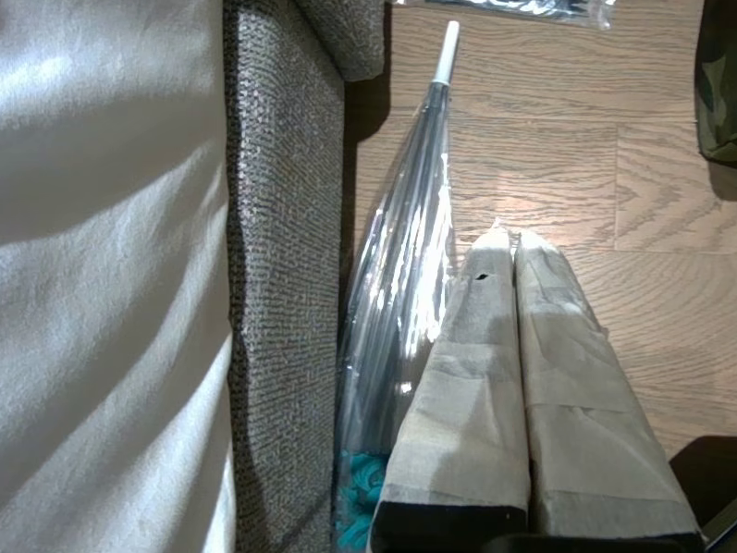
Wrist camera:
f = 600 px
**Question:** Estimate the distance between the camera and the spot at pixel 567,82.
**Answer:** 59.8 cm.

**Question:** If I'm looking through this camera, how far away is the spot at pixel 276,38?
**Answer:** 32.4 cm.

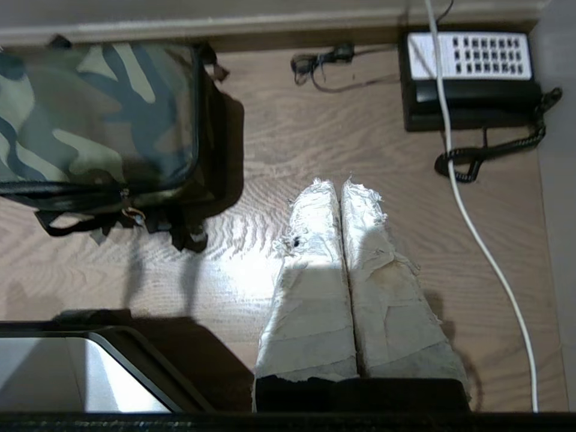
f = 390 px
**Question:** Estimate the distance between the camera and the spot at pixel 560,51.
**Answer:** 55.4 cm.

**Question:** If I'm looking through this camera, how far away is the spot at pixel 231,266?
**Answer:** 63.8 cm.

